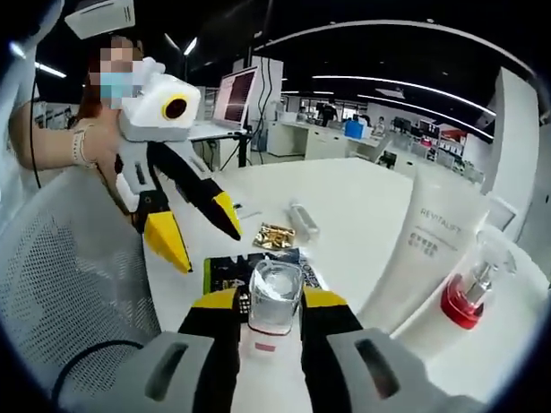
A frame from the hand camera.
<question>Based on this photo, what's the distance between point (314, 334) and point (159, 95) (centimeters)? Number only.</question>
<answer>19.8</answer>
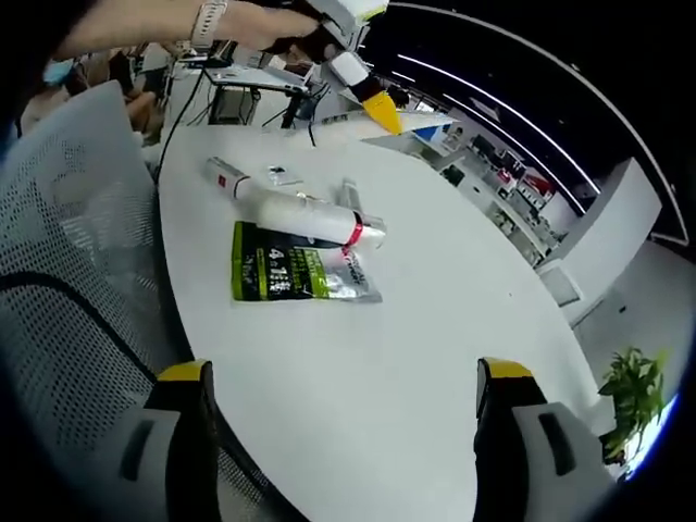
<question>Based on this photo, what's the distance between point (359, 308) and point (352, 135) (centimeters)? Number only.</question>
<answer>18.1</answer>
